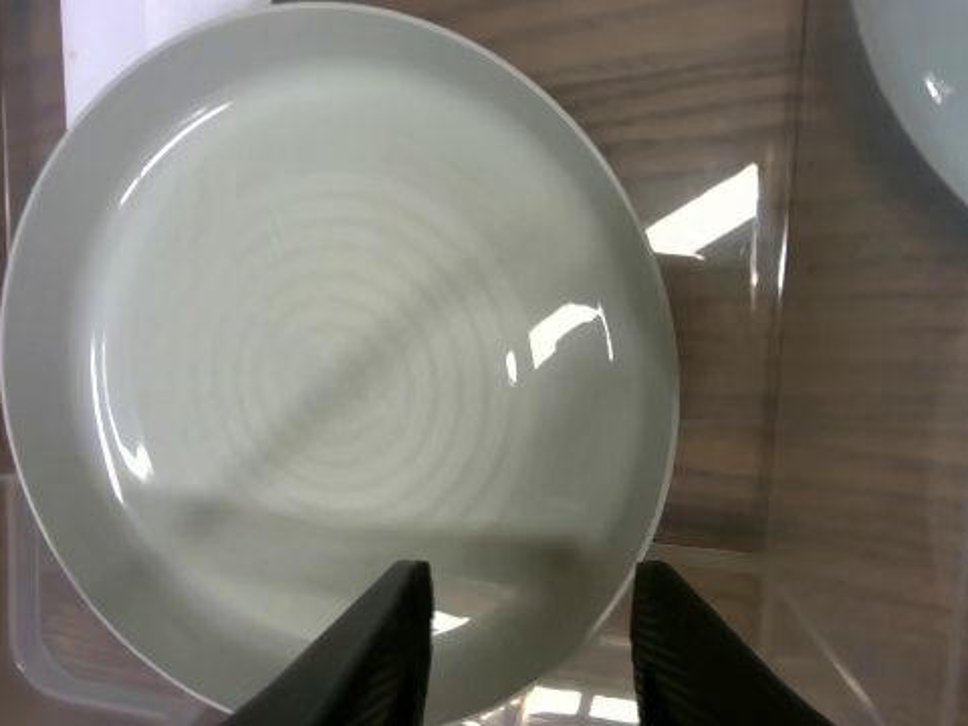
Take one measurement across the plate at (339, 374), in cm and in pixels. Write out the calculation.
True span ≈ 19.8 cm
Edge pixels: (1, 338), (675, 383)
Span in pixels = √((675 - 1)² + (383 - 338)²) = 676 px
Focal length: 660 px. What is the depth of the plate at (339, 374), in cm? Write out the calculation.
Depth = focal length · true span / span in pixels = 660 · 19.8 / 676 = 19.3 cm
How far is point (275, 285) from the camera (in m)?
0.190
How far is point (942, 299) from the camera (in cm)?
16.1
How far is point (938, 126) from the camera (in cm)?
15.8
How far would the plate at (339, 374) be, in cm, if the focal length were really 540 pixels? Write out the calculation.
Depth = focal length · true span / span in pixels = 540 · 19.8 / 676 = 15.8 cm
